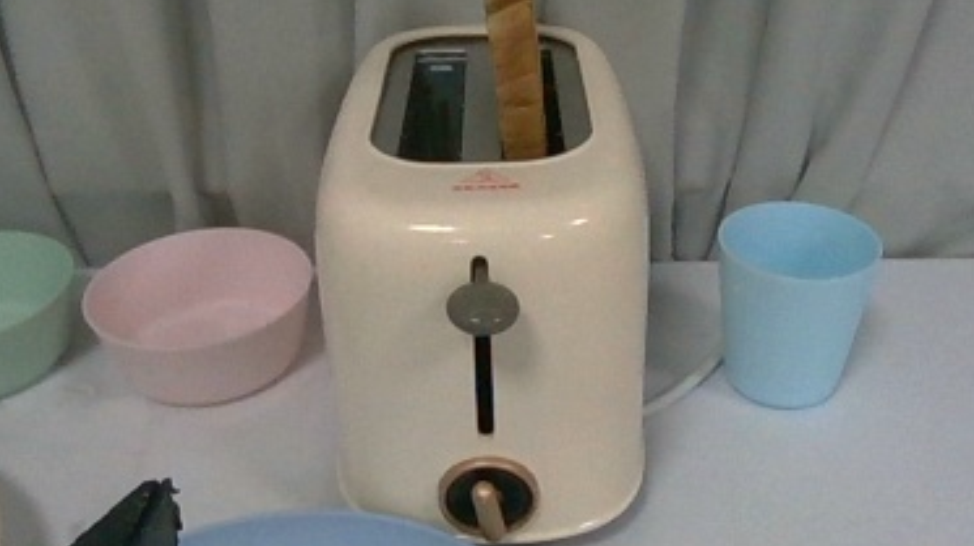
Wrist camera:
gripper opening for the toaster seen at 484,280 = 12 cm
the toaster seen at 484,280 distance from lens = 36 cm
